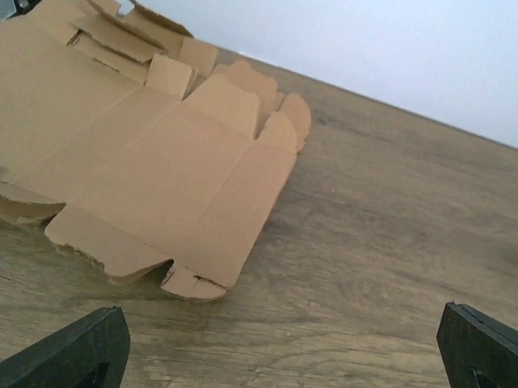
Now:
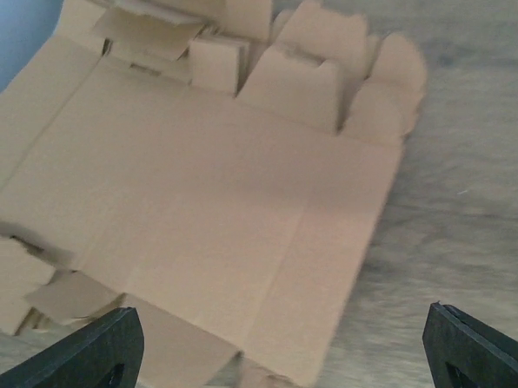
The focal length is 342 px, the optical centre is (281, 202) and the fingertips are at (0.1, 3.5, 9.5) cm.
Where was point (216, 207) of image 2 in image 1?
[158, 162]
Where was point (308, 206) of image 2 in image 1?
[233, 173]
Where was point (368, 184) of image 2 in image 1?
[274, 170]
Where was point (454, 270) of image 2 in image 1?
[328, 233]
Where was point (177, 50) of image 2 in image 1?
[144, 57]
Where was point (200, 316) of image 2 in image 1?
[137, 230]
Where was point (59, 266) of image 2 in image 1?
out of view
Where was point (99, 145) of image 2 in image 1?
[56, 99]
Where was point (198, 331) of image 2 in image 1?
[135, 240]
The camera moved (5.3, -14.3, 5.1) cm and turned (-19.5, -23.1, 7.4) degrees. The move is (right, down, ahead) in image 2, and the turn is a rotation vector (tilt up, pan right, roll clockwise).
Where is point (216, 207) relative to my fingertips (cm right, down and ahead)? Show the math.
Match in image 1: (158, 162)
Lens distortion: small
With the camera's turn undone = (158, 162) rotated by (19.5, 23.1, -7.4) degrees = (285, 48)
Shift in y = 48 - 207 = -159 px
Pixels from centre = 48 - 202 = -154 px
Depth = (focal length × move down - pixels from centre × move ahead) / shift = (342 × (-14.3) - (-154) × 5.1) / (-159) = (-4890.6 - (-785.4)) / (-159) = -4105.2 / (-159) = 25.8 cm
Right of the camera = (x - centre x) × depth / focal length = (216 - 281) × 25.8 / 342 = -4.9 cm
Down from the camera = (y - centre y) × depth / focal length = (207 - 202) × 25.8 / 342 = 0.4 cm
Offset = (right, down, depth) - fingertips = (-4.9, 0.4, 25.8) - (0.1, 3.5, 9.5) = (-5.0, -3.1, 16.3) cm
Between the fingers? no
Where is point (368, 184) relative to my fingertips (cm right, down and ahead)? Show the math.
Match in image 1: (274, 170)
Lens distortion: small
With the camera's turn undone = (274, 170) rotated by (19.5, 23.1, -7.4) degrees = (413, 26)
Shift in y = 26 - 184 = -158 px
Pixels from centre = 26 - 202 = -176 px
Depth = (focal length × move down - pixels from centre × move ahead) / shift = (342 × (-14.3) - (-176) × 5.1) / (-158) = (-4890.6 - (-897.6)) / (-158) = -3993 / (-158) = 25.3 cm
Right of the camera = (x - centre x) × depth / focal length = (368 - 281) × 25.3 / 342 = 6.4 cm
Down from the camera = (y - centre y) × depth / focal length = (184 - 202) × 25.3 / 342 = -1.3 cm
Offset = (right, down, depth) - fingertips = (6.4, -1.3, 25.3) - (0.1, 3.5, 9.5) = (6.3, -4.8, 15.8) cm
Between the fingers? no
